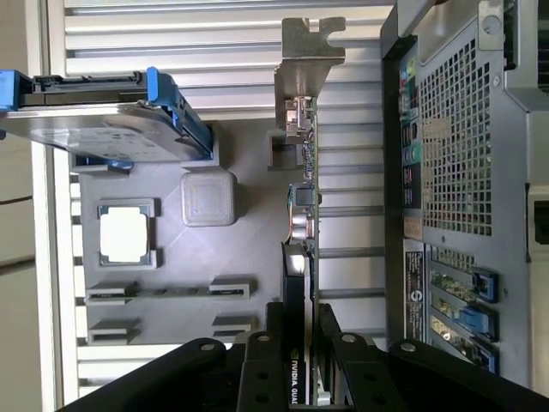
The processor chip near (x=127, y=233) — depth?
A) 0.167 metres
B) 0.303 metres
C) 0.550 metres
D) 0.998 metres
B
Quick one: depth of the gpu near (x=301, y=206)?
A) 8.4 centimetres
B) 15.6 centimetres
B
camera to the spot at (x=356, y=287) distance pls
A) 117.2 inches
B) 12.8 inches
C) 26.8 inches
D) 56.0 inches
B
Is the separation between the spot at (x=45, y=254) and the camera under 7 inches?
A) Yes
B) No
B
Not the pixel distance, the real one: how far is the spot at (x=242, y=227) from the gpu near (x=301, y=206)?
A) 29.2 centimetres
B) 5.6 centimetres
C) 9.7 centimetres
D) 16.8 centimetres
D
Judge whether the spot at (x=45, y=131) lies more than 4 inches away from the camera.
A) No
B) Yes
B
